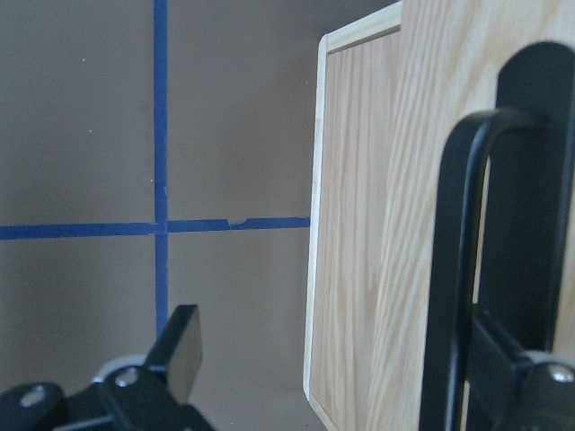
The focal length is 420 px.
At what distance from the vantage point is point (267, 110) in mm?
346

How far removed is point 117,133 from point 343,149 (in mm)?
168

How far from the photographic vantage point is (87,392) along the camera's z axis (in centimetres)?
10.3

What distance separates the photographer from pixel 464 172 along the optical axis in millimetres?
128

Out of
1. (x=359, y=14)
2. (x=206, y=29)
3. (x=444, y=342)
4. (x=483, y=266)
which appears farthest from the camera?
(x=359, y=14)

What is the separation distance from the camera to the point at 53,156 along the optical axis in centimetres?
29.5

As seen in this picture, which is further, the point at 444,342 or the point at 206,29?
the point at 206,29

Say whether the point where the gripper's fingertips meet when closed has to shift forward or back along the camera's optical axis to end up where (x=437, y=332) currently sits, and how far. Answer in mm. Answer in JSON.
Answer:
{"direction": "back", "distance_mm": 23}

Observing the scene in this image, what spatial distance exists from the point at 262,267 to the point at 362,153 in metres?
0.139

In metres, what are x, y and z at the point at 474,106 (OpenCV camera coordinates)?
(0.077, -0.046, 0.181)

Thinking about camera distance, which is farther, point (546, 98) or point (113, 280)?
point (113, 280)

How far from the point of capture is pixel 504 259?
0.149 meters

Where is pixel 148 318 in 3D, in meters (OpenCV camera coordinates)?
(-0.120, 0.085, 0.344)

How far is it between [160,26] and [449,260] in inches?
10.67

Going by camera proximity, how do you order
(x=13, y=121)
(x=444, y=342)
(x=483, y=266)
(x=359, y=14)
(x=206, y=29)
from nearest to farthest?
(x=444, y=342)
(x=483, y=266)
(x=13, y=121)
(x=206, y=29)
(x=359, y=14)

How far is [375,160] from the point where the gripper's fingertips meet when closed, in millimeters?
152

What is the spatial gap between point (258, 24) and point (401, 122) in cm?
16.8

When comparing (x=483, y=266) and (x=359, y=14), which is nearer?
(x=483, y=266)

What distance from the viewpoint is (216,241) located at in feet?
1.156

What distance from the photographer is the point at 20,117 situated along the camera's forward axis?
0.283 metres

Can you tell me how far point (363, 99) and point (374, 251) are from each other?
0.107 meters

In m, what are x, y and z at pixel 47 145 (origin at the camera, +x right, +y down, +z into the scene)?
(-0.173, -0.048, 0.292)

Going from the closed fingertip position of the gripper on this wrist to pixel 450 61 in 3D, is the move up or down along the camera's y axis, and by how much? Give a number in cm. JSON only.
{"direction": "up", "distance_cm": 10.8}

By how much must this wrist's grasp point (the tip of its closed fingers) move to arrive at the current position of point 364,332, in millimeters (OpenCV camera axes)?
(38, 46, 142)

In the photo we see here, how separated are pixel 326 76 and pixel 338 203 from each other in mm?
105

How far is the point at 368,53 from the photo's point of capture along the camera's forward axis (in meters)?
0.288

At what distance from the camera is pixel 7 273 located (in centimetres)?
29.9
